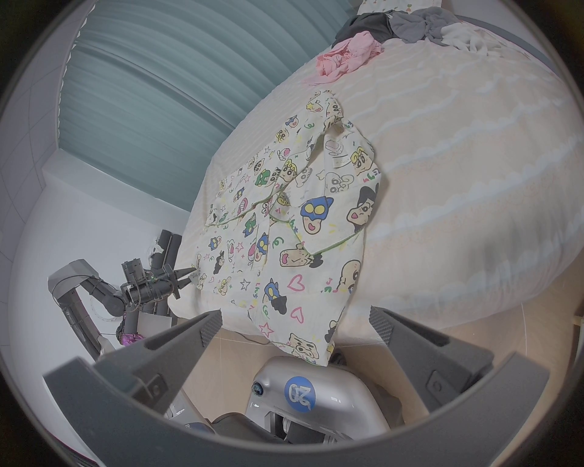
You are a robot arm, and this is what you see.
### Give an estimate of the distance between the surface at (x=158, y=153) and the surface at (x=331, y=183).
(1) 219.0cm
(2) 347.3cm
1

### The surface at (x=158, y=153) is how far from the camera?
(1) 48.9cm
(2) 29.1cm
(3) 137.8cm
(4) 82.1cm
3

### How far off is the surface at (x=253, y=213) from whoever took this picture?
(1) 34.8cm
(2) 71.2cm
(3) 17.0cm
1

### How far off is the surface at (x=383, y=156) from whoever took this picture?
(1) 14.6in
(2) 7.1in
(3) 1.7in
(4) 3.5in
2

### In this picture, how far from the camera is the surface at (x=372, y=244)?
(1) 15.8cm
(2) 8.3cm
1

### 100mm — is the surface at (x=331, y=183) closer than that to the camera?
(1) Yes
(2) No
2

